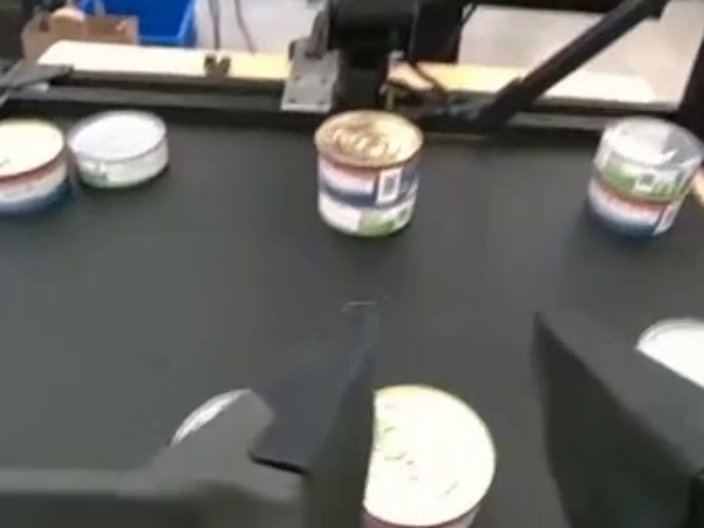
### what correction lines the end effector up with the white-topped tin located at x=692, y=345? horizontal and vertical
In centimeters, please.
right: 19.0, down: 17.3

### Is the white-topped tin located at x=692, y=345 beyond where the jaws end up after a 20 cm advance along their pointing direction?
yep

